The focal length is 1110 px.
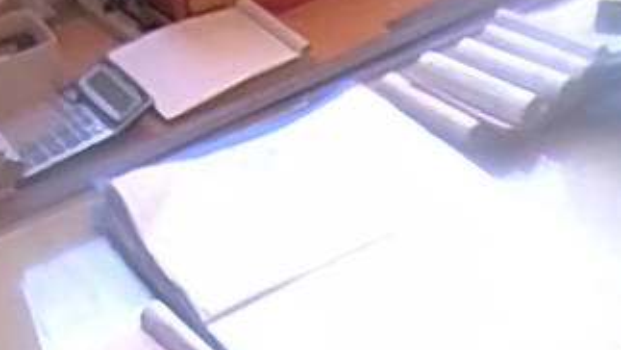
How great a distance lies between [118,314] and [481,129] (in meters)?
0.418

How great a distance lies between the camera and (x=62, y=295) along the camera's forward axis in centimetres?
97.6

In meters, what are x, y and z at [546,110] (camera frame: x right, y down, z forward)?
(0.239, -0.065, 1.139)

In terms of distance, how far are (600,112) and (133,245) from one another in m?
0.486

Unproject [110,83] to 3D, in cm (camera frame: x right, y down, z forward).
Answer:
(-22.9, -10.5, 126.6)

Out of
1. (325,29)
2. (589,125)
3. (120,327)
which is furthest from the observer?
(325,29)

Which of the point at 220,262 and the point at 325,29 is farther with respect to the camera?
the point at 325,29

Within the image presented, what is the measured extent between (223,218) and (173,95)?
26.0 centimetres

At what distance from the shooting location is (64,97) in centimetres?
126.8

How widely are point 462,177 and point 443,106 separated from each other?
92 millimetres

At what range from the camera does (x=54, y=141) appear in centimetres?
120.8

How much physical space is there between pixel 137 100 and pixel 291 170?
0.230 m

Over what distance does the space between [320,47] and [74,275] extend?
493 mm

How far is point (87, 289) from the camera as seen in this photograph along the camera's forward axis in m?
0.980

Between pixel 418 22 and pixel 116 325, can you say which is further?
pixel 418 22

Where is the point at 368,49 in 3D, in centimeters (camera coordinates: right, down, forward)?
(6.9, -15.1, 134.4)

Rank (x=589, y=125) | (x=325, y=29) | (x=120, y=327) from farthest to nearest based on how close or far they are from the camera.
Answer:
(x=325, y=29)
(x=589, y=125)
(x=120, y=327)

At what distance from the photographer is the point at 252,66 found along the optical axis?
1.314 metres

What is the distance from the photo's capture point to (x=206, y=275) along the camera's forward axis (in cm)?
96.9

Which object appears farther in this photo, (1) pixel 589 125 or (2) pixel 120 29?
(2) pixel 120 29

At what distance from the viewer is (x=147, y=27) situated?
55.31 inches

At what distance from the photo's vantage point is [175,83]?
1266mm

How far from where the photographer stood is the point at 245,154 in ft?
3.690
